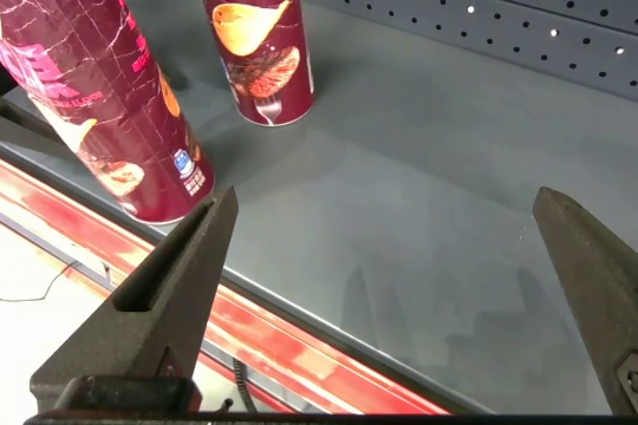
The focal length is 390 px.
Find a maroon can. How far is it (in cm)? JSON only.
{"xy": [67, 45], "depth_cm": 14.3}
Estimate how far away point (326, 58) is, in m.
0.35
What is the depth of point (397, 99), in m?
0.32
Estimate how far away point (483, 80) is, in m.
0.34
